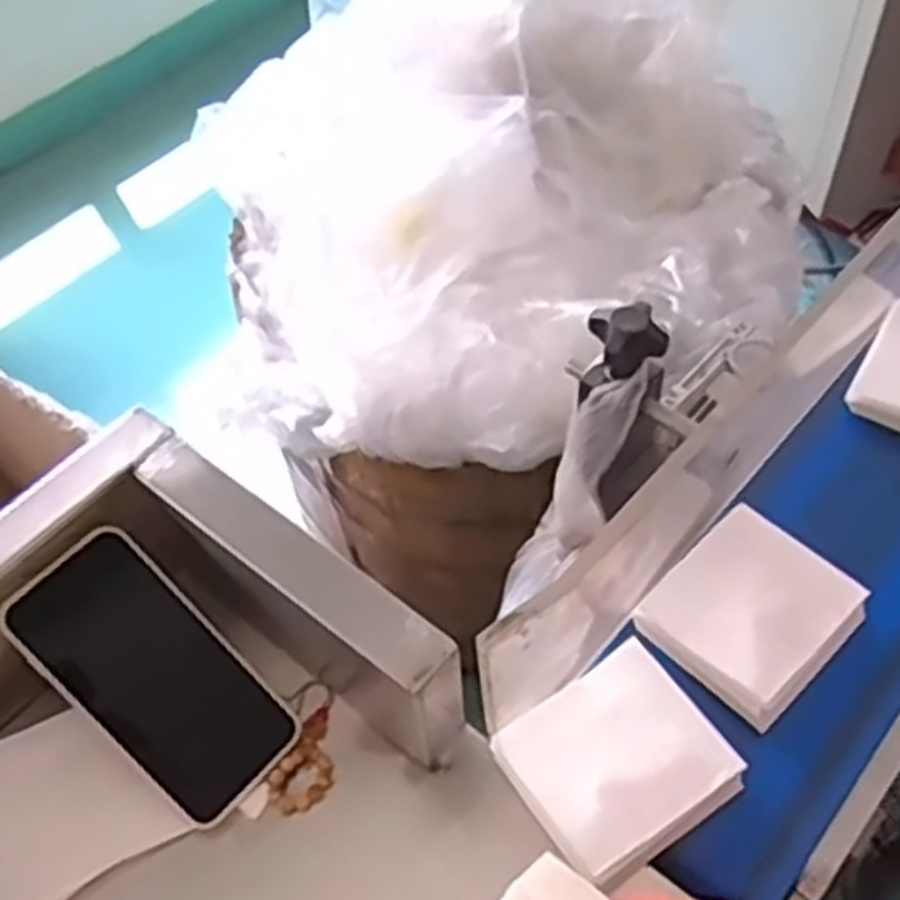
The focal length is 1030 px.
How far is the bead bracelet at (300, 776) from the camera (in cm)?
53.9
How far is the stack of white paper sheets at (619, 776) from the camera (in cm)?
52.1
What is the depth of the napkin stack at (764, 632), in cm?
56.7
